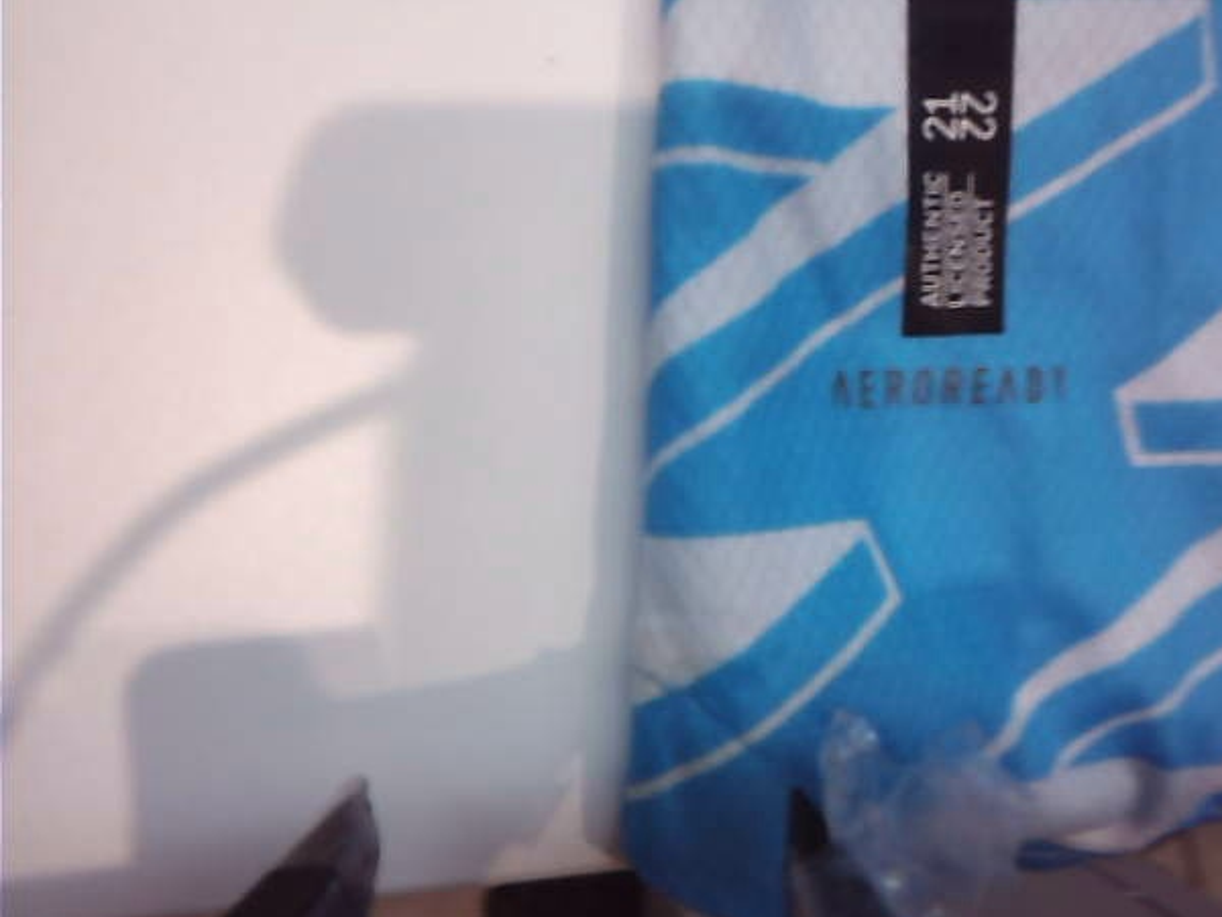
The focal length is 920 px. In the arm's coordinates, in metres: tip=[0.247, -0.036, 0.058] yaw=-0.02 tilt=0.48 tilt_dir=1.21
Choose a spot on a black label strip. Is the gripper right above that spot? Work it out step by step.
Black label strip: pixel (958, 145)
Spot straight below the gripper: (559, 712)
Error right in the picture ≈ 0.052 m
Error up in the picture ≈ 0.080 m
Picture right, in the arm's axes = (cos(yaw), sin(yaw)) = (cos(-0.02), sin(-0.02)) = (1.000, -0.020)
Picture up, in the arm's axes = (-sin(yaw), cos(yaw)) = (0.020, 1.000)
Move = error right * picture right + error up * picture up = 0.052 * (1.000, -0.020) + 0.080 * (0.020, 1.000) = (0.054, 0.079) m
Target = tip + move = (0.247, -0.036) + (0.054, 0.079) = (0.301, 0.043) m
Length of the move = sqrt(0.054^2 + 0.079^2) = 0.096 m
Lined up (within 0.02 m)? 0.096 >= 0.02, so no
